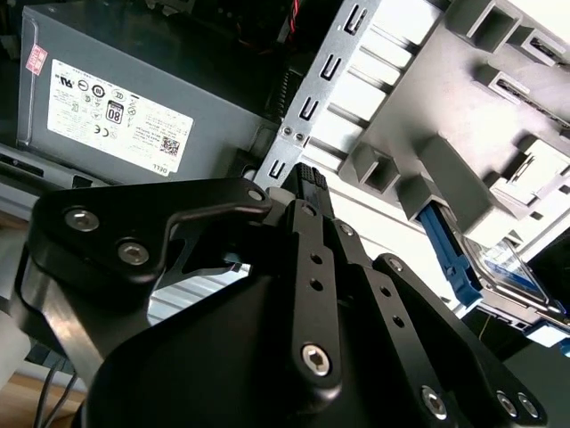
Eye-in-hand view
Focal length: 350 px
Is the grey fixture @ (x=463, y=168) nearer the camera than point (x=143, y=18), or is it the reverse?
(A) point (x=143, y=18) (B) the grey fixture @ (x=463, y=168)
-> (A)
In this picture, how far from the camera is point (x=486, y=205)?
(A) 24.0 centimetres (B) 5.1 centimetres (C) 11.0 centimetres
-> (A)
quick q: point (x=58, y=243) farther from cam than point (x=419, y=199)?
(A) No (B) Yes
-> (A)
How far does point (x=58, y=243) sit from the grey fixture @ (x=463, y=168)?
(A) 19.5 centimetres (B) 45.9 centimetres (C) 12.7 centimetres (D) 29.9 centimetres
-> (D)
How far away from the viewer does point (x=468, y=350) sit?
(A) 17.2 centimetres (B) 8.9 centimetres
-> (B)
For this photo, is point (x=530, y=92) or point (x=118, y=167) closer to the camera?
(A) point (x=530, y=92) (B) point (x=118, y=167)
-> (B)
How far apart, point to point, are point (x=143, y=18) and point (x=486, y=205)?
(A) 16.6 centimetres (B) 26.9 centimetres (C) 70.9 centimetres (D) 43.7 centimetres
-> (B)
